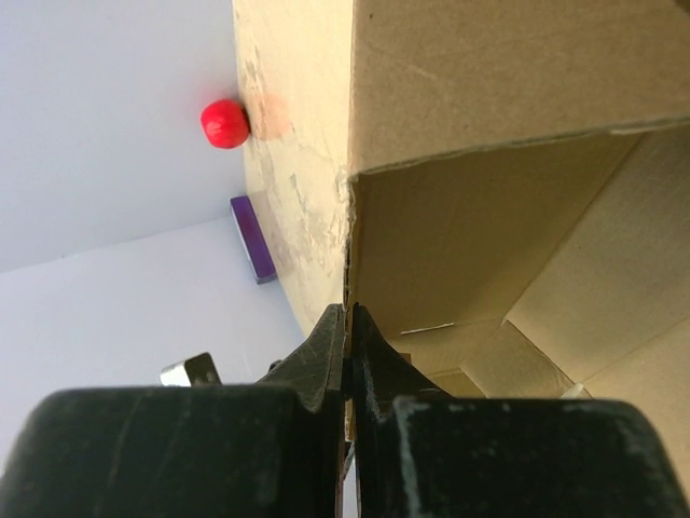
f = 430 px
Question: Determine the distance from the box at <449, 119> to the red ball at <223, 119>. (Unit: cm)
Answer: 64.8 cm

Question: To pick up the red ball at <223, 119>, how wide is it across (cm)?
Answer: 7.0 cm

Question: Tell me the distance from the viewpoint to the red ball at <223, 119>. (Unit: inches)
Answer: 26.1 in

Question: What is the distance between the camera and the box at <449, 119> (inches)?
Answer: 3.4 in

